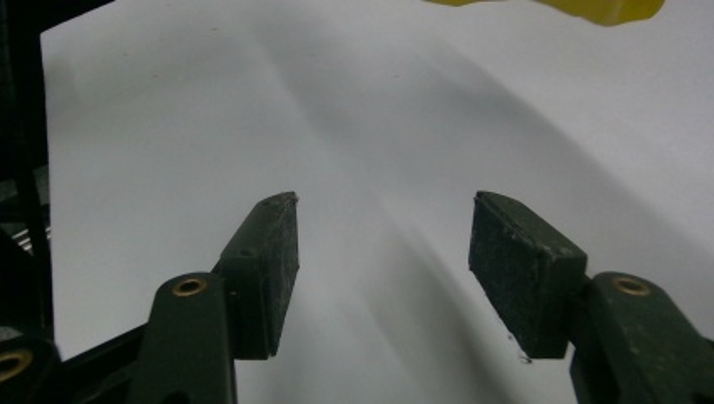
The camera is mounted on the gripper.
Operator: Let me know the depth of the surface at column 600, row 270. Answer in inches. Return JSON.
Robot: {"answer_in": 4.8}
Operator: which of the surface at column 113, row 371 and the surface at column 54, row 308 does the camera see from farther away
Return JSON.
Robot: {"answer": "surface at column 54, row 308"}
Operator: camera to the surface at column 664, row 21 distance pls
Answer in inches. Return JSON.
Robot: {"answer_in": 7.1}
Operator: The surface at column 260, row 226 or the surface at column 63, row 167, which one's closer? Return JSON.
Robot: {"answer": "surface at column 260, row 226"}
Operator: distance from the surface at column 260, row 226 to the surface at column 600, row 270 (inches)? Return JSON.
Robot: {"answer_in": 4.4}
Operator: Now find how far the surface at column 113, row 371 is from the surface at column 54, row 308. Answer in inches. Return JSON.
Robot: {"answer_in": 5.0}
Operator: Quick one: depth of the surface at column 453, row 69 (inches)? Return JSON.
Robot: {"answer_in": 7.3}
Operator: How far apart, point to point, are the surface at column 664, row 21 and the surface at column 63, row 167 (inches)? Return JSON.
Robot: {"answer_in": 12.7}
